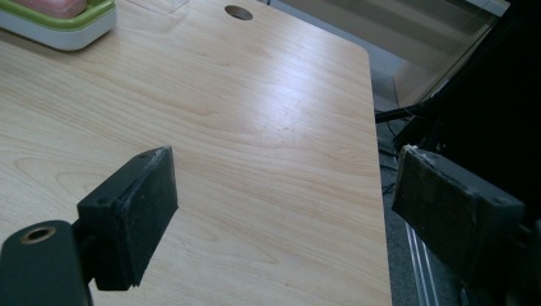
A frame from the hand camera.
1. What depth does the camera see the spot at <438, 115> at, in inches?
48.1
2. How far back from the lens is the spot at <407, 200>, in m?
0.092
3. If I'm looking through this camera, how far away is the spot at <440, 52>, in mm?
1375
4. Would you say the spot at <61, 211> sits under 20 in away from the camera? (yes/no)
Yes
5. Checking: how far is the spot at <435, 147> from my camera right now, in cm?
122.3
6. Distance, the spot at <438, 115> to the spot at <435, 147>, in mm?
142
